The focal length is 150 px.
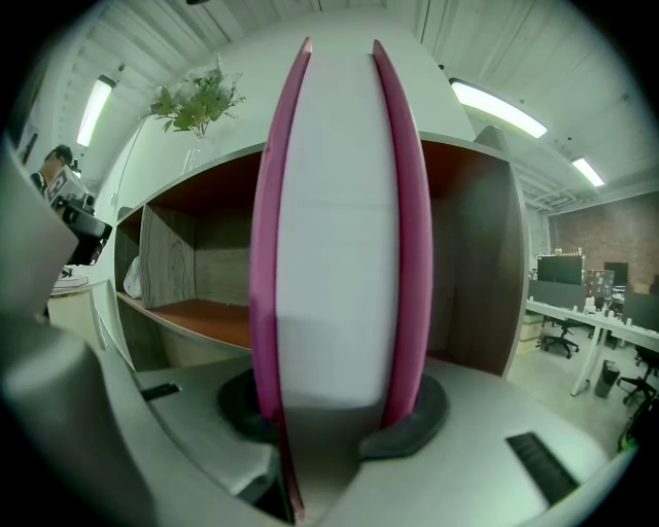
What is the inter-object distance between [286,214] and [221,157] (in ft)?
0.586

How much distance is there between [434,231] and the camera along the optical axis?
0.221m

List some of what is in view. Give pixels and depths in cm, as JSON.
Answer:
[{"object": "pink book", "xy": [335, 236], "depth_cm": 4.8}]

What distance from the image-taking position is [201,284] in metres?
0.305

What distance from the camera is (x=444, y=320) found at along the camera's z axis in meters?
0.220

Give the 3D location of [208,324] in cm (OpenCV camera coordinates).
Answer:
(-17.3, 8.4, 17.8)

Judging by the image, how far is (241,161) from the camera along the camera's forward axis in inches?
5.50

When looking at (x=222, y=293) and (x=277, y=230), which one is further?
(x=222, y=293)

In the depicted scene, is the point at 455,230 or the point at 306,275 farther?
the point at 455,230

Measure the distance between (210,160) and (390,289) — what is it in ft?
1.673

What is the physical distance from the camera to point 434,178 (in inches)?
6.48

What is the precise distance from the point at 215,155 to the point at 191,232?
20.8cm

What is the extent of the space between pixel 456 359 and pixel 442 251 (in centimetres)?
17.4

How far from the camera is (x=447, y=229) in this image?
0.708ft

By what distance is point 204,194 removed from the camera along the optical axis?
202mm

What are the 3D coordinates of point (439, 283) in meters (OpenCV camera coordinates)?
(0.174, 0.030, 0.221)

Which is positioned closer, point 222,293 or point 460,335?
point 460,335

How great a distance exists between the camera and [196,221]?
303mm
